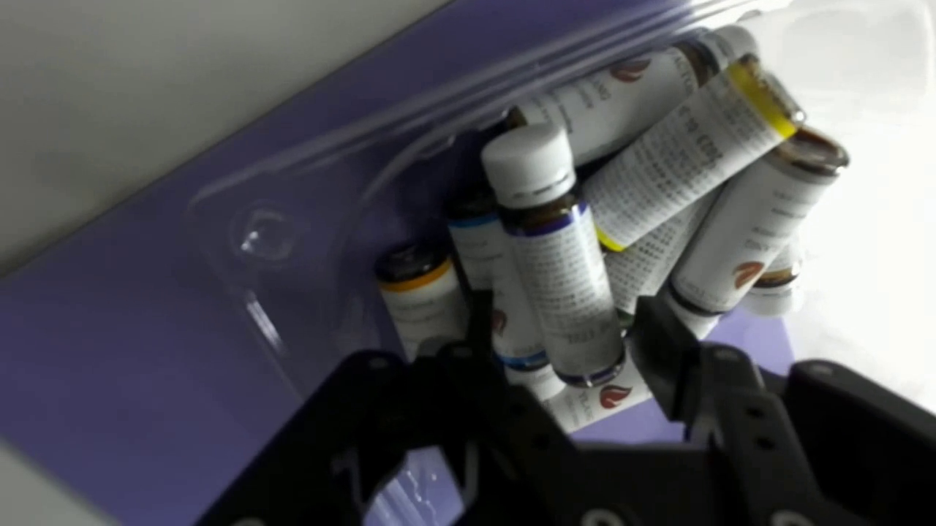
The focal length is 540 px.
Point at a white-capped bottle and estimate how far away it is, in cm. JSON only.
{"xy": [528, 155], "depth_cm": 12.3}
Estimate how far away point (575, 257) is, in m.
0.136
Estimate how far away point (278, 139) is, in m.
0.156
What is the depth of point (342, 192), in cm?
16.5
